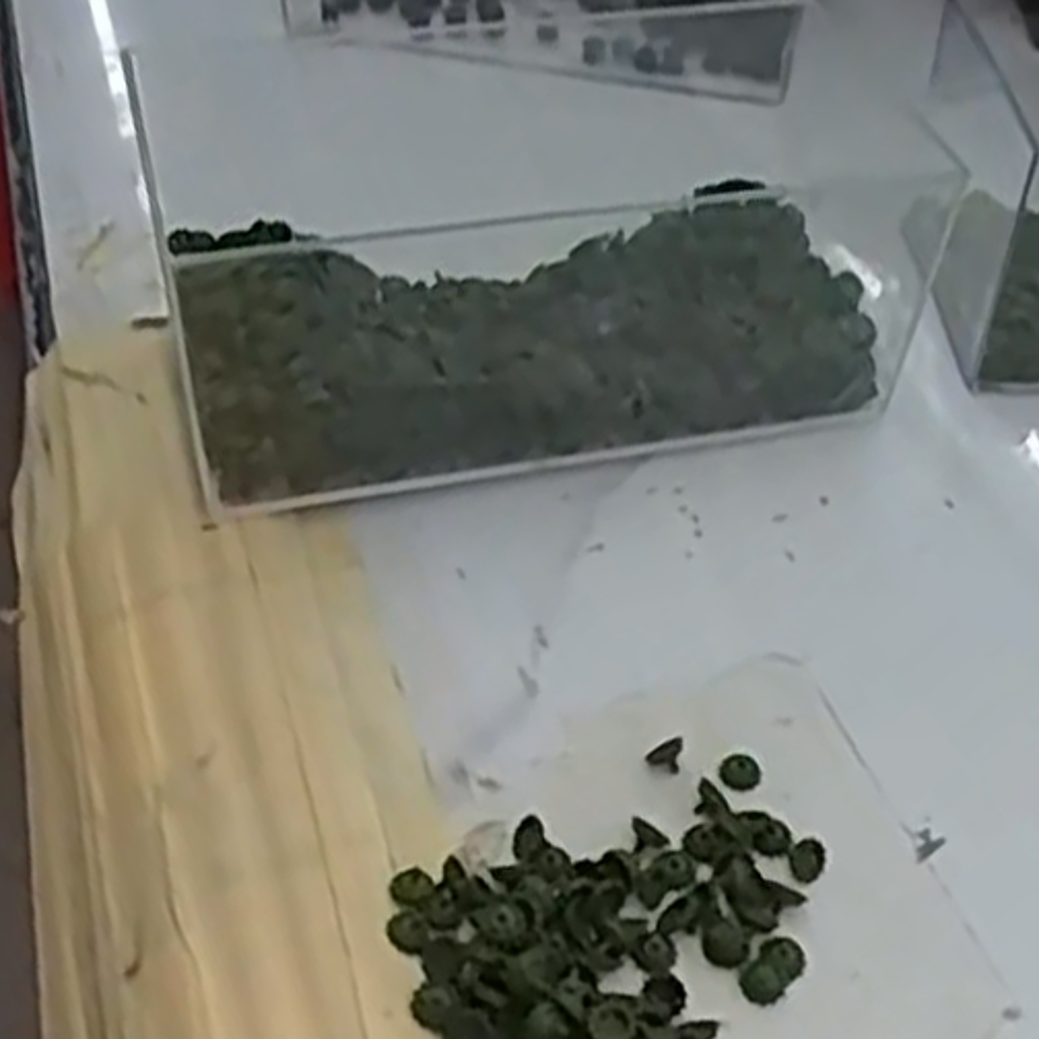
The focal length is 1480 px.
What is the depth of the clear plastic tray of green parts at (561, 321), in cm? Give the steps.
Opposite edges: (182, 372), (930, 280)
Physical span ≈ 19.0 cm
Apparent span = √((930 - 182)² + (372 - 280)²) = 754 px
Distance = focal length · physical span / apparent span = 1480 · 19.0 / 754 = 37.3 cm
